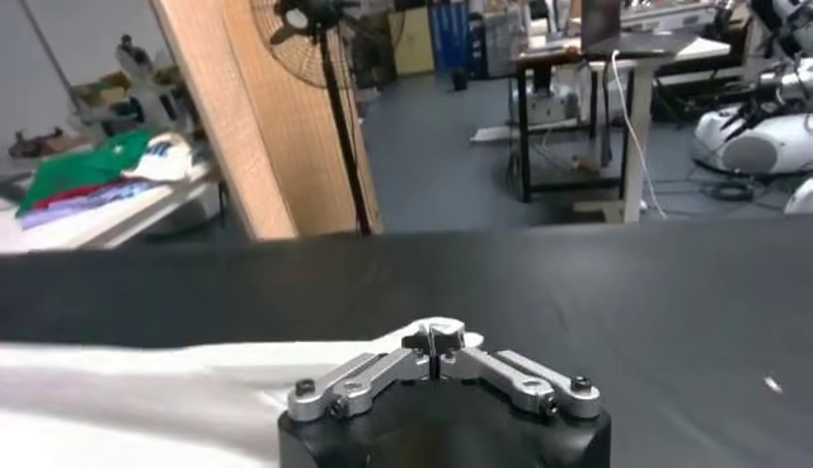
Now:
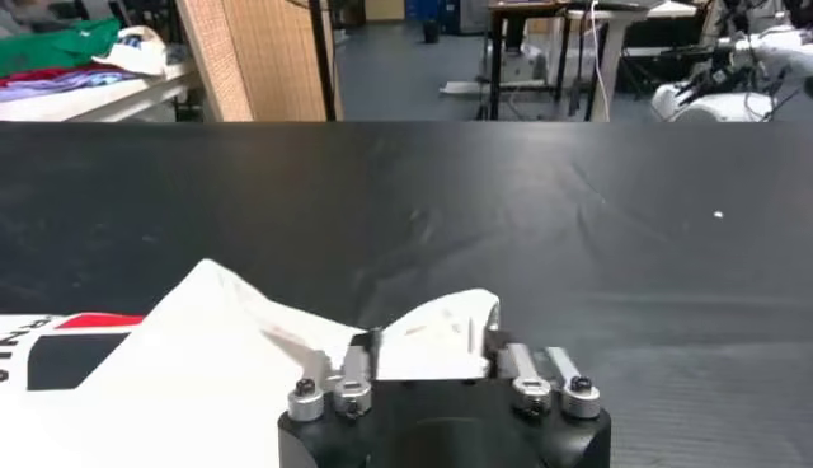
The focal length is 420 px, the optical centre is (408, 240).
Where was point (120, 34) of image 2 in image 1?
[149, 144]
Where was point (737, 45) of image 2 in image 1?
[783, 80]
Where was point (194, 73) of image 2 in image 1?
[217, 169]
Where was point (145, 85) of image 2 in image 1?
[169, 191]
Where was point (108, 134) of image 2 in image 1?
[117, 264]
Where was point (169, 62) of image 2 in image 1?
[194, 163]
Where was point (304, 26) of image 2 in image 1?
[328, 101]
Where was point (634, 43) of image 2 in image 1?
[668, 72]
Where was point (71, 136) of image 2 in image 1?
[85, 268]
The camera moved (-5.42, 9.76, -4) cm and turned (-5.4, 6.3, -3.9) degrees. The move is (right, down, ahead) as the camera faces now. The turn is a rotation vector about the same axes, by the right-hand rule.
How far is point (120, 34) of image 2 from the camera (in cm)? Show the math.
Same point in image 1: (149, 144)
Lens distortion: small
Corrected for the turn = (149, 144) rotated by (5.4, -6.3, 3.9) degrees = (81, 70)
Parallax in x = 81 - 120 = -39 px
Pixels from centre = 81 - 408 = -327 px
Depth = (focal length * move right - pixels from centre * move ahead) / parallax = (420 * (-5.42) - (-327) * (-4)) / (-39) = (-2276.4 - 1308) / (-39) = -3584.4 / (-39) = 91.9 cm
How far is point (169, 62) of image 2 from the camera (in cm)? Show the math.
Same point in image 1: (194, 163)
Lens distortion: small
Corrected for the turn = (194, 163) rotated by (5.4, -6.3, 3.9) degrees = (134, 97)
Parallax in x = 134 - 169 = -35 px
Pixels from centre = 134 - 408 = -274 px
Depth = (focal length * move right - pixels from centre * move ahead) / parallax = (420 * (-5.42) - (-274) * (-4)) / (-35) = (-2276.4 - 1096) / (-35) = -3372.4 / (-35) = 96.4 cm
